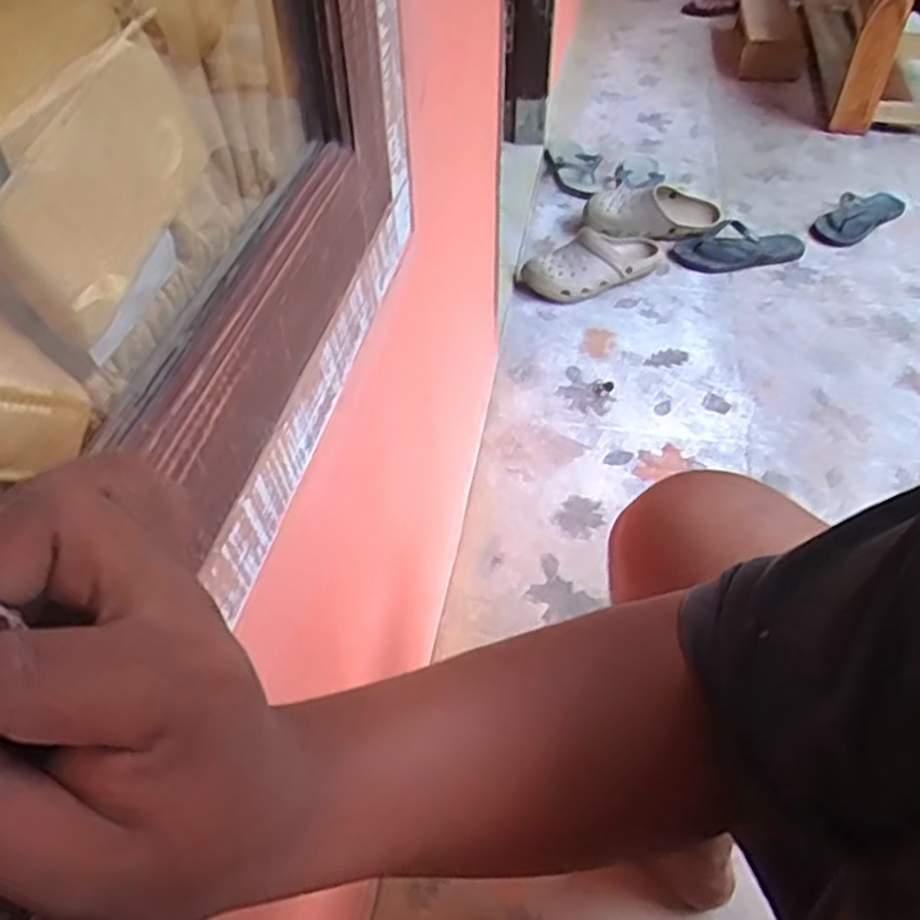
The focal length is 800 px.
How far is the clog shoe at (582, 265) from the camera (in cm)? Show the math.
Edges: (528, 290), (652, 240)
Physical span across the line of sight ≈ 25.9 cm
Span in pixels = sqrt((652 - 528)^2 + (290 - 240)^2) = 134 px
Depth = focal length * physical span / span in pixels = 800 * 25.9 / 134 = 154.6 cm
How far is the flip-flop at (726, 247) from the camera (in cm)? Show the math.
Edges: (672, 259), (800, 238)
Physical span across the line of sight ≈ 25.4 cm
Span in pixels = sqrt((800 - 672)^2 + (259 - 238)^2) = 130 px
Depth = focal length * physical span / span in pixels = 800 * 25.4 / 130 = 156.3 cm
